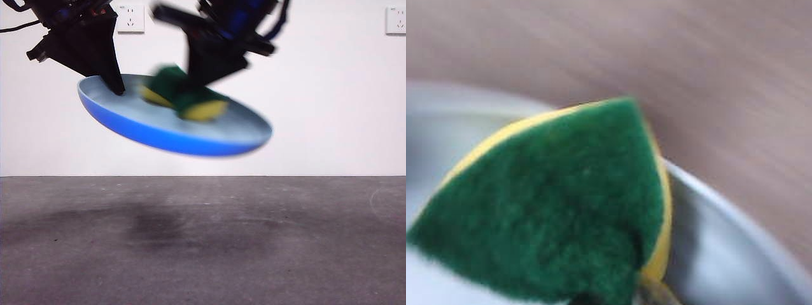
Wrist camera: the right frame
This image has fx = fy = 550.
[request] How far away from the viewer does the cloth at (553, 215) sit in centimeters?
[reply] Approximately 13.8 centimeters
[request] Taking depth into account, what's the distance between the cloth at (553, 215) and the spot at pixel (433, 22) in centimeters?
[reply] Approximately 30.4 centimeters
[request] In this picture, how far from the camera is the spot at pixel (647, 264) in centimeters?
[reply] Approximately 13.8 centimeters
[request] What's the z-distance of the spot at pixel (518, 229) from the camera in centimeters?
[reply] Approximately 13.9 centimeters
